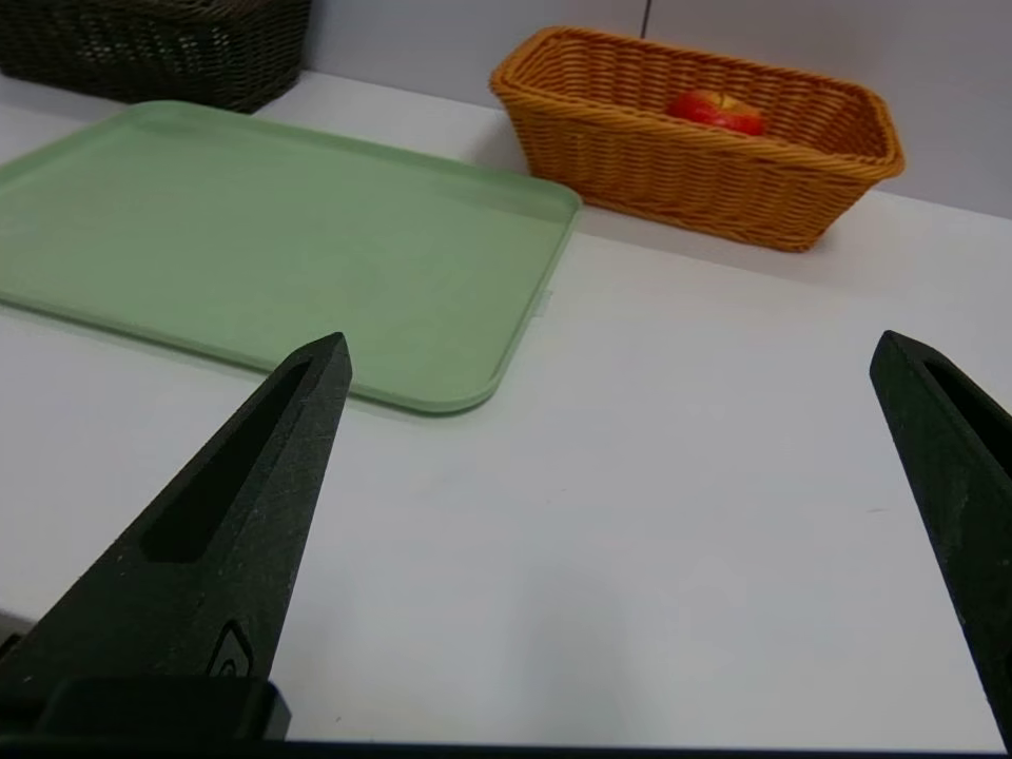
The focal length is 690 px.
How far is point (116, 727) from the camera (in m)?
0.054
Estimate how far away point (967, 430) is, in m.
0.091
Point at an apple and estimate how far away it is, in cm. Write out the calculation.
Position in the image: (715, 109)
Opposite edges: (675, 100), (764, 122)
Size in pixels = √((764 − 675)² + (122 − 100)²) = 92 px
True size ≈ 6.8 cm
Distance from the camera = focal length × true size / size in pixels = 690 × 6.8 / 92 = 51.0 cm
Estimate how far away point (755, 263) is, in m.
0.499
